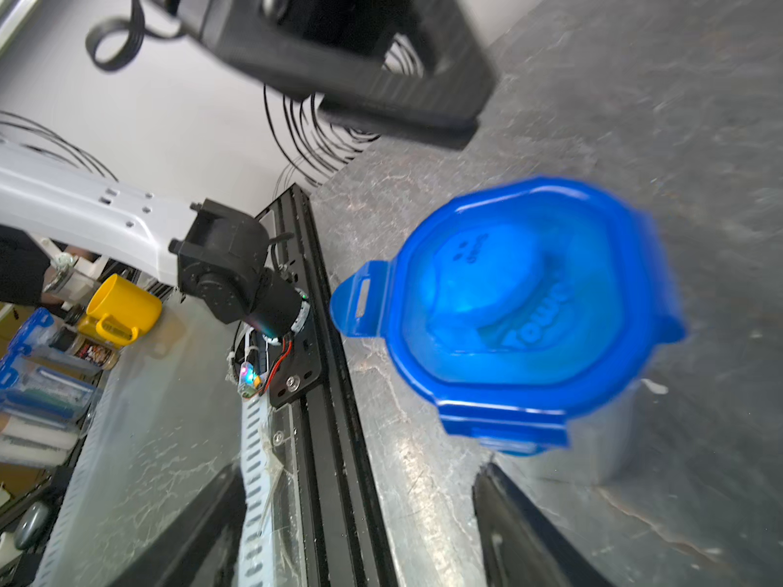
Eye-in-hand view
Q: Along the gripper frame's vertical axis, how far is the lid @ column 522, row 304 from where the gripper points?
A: up by 3.9 centimetres
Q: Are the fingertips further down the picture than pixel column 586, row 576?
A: no
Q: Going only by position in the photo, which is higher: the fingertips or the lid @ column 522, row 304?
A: the lid @ column 522, row 304
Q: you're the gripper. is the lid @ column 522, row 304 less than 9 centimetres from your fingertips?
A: yes
